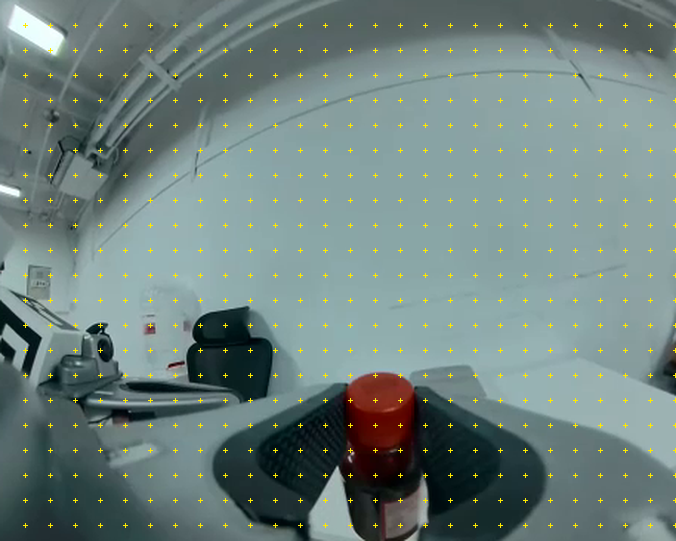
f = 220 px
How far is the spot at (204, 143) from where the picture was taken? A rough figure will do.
1460 mm

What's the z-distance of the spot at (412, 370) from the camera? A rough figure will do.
773 mm

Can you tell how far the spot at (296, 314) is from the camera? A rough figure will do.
974 mm

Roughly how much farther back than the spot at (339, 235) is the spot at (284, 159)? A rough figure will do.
168 mm

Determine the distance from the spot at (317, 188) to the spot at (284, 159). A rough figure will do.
291 mm

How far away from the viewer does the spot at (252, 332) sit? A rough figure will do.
1055 mm

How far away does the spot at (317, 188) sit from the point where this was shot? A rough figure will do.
1007 mm

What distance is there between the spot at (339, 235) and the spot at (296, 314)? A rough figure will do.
385 mm

